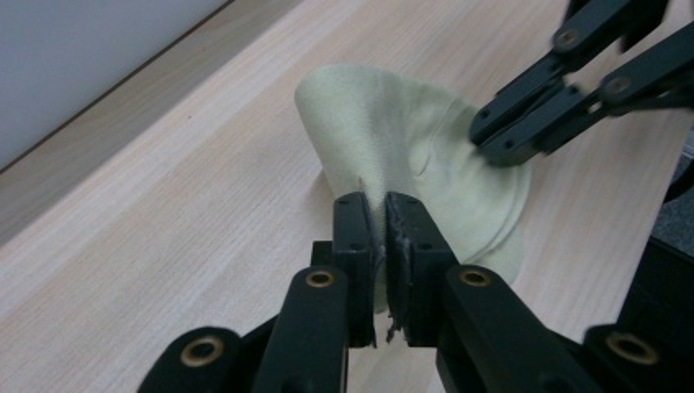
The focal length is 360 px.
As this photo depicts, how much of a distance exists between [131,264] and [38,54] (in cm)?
8.9

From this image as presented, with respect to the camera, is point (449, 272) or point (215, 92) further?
point (215, 92)

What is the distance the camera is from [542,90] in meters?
0.129

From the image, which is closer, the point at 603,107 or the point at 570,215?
the point at 603,107

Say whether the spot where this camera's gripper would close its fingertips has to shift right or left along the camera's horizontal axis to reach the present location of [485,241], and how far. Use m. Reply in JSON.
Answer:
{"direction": "right", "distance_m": 0.042}

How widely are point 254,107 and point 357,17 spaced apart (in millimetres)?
88

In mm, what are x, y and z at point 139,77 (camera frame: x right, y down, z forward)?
(-108, -62, 184)

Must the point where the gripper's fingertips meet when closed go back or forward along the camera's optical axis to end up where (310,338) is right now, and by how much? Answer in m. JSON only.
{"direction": "back", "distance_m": 0.060}

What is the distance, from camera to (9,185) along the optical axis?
154 mm

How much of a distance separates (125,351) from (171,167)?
0.254 feet

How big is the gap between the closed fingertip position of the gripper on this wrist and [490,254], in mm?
53

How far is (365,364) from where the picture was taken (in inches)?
5.16

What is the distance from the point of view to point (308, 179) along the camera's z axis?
0.537ft

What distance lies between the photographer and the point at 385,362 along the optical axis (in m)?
0.132

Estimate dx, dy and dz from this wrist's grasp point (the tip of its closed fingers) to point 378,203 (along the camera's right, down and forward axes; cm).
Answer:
(-0.1, -0.5, -1.2)

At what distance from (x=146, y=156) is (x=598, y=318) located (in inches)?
8.18

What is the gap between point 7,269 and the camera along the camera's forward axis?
0.139m

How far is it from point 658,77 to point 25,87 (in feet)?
0.738

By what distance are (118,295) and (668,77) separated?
0.204 m

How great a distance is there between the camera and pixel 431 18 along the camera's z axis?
0.215 m

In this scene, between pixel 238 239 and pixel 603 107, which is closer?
pixel 603 107

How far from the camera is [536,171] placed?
17.2cm

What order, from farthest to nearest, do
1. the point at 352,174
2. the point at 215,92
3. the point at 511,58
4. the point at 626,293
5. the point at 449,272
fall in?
1. the point at 511,58
2. the point at 215,92
3. the point at 626,293
4. the point at 352,174
5. the point at 449,272

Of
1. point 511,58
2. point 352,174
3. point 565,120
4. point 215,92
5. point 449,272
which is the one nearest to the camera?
point 449,272

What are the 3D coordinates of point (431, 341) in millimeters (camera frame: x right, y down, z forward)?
(18, 30, 74)

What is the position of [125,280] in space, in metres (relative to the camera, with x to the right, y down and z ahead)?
(-0.088, 0.033, 0.140)

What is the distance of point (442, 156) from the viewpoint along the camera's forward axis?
0.460 ft
